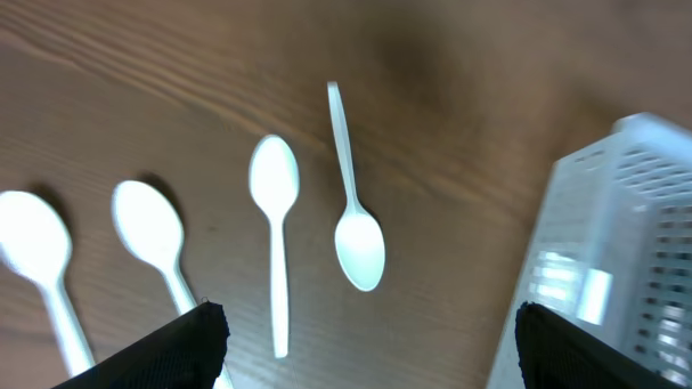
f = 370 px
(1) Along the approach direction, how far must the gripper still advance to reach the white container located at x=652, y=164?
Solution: Close to 0.195m.
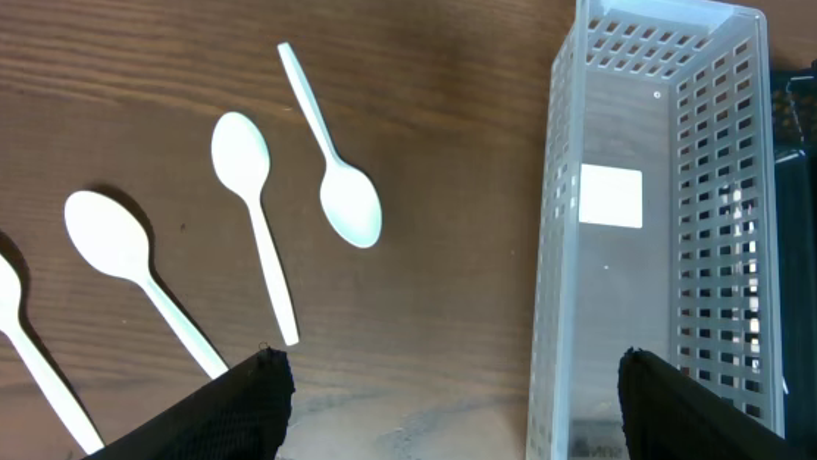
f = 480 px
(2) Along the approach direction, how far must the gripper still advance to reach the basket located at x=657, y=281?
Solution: Close to 0.227m.
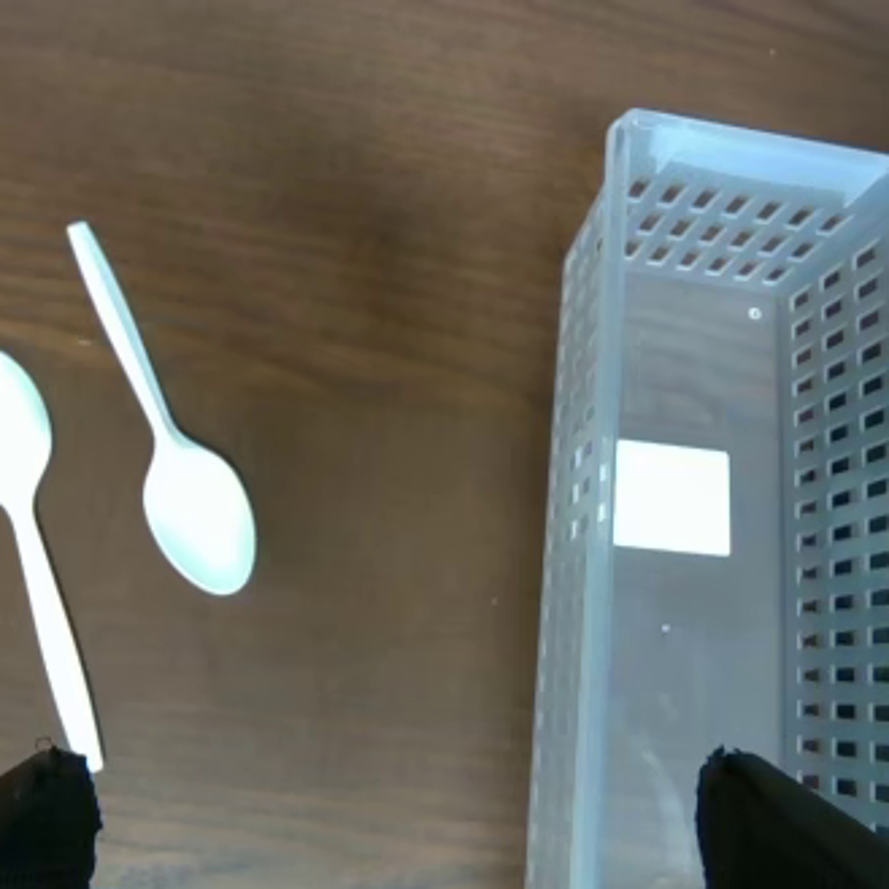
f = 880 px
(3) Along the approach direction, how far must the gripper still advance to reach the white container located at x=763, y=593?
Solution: Close to 0.240m.
